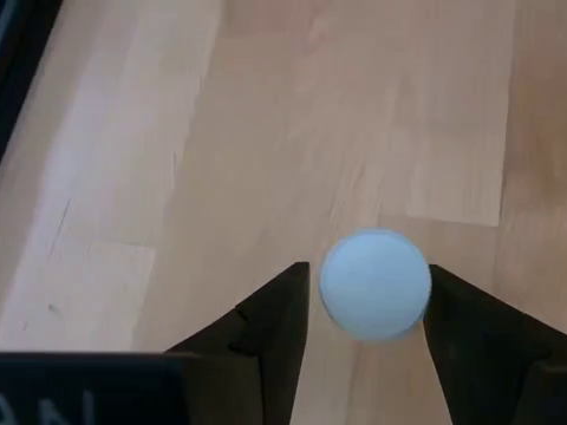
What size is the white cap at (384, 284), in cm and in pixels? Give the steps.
True size ~ 2.6 cm
Endpoints: (319, 284), (430, 284)
Size in the image = 430 - 319 = 111 px
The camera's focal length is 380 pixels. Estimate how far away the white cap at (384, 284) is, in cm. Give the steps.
Distance = focal length * true size / size in the image = 380 * 2.6 / 111 = 8.9 cm
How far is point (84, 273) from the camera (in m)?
0.17
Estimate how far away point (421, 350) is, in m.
0.14
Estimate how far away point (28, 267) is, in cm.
17.8
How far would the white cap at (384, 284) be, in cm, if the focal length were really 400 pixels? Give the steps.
Distance = focal length * true size / size in the image = 400 * 2.6 / 111 = 9.4 cm
